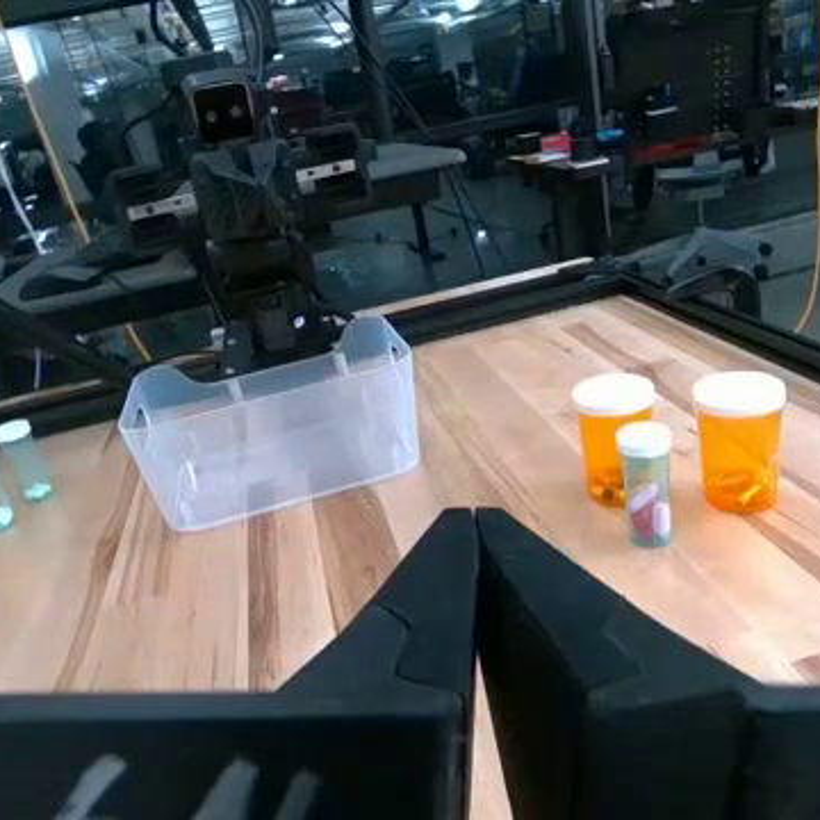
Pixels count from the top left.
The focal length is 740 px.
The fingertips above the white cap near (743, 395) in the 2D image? no
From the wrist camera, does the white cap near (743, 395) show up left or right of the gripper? right
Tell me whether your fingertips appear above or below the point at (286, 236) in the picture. below
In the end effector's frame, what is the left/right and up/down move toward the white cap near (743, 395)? right: 15.9 cm, down: 7.0 cm
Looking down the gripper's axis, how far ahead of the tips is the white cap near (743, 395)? 26.2 cm
